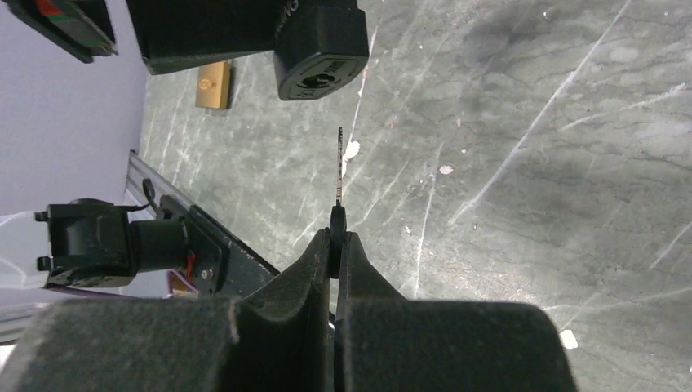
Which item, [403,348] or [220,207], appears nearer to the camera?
[403,348]

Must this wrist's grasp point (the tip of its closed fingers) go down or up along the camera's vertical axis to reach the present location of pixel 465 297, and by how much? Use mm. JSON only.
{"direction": "down", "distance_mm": 41}

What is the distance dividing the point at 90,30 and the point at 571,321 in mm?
227

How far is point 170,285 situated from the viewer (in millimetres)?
494

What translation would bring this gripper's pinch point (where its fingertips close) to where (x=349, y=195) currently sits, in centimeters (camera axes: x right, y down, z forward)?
(0.4, -1.8, 11.9)

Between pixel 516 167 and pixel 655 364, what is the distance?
10.2 centimetres

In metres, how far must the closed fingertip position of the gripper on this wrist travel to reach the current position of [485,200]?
0.09

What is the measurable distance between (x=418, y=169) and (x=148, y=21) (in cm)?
16.1

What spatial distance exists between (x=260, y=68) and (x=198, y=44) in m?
0.21

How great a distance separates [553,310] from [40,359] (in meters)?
0.20

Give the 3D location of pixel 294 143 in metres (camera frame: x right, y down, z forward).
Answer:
(-0.051, -0.045, 0.315)

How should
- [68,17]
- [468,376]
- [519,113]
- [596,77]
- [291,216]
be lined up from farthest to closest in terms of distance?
[291,216] > [519,113] > [596,77] > [68,17] > [468,376]

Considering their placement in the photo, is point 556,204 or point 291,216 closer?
point 556,204

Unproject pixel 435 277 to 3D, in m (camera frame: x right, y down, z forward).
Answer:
(0.051, 0.051, 0.217)

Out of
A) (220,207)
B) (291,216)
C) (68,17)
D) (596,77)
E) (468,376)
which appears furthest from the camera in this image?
(220,207)

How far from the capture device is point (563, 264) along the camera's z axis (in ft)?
0.56

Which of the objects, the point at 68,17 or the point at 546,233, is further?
the point at 546,233

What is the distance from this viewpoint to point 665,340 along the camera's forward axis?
0.474ft

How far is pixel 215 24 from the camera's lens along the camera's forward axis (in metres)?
0.16

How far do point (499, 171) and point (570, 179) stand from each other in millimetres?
34

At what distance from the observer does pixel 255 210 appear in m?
0.36

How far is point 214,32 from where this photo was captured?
0.16 m

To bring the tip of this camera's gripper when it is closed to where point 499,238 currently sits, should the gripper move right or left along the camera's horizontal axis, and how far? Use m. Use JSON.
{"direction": "right", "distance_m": 0.085}

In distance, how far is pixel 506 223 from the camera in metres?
0.19

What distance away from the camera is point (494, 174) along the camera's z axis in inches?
7.61

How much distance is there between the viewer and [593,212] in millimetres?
162

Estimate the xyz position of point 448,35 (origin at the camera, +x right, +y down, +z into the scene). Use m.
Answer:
(0.058, -0.096, 0.214)
